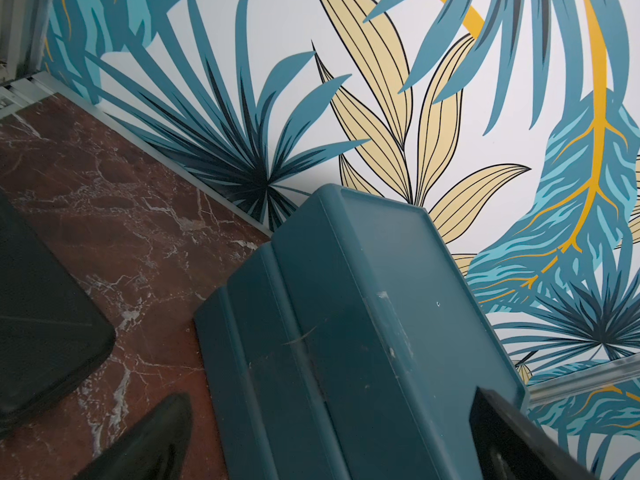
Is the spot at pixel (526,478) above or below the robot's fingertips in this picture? below
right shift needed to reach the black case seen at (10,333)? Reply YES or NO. NO
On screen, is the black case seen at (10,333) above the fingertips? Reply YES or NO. YES
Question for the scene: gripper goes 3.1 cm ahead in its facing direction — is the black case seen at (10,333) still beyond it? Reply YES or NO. YES
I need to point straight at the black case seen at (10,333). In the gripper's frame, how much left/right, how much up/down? 19.6 cm to the left; 4.3 cm down
